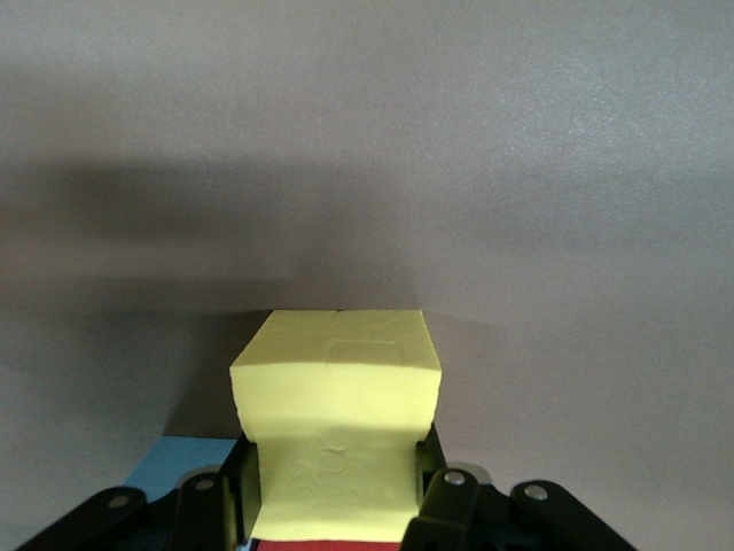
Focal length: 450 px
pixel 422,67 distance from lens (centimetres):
16.1
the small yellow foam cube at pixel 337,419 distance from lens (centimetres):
13.0
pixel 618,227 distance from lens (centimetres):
17.2
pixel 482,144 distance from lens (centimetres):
16.7
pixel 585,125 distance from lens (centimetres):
16.4
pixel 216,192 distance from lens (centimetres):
17.6
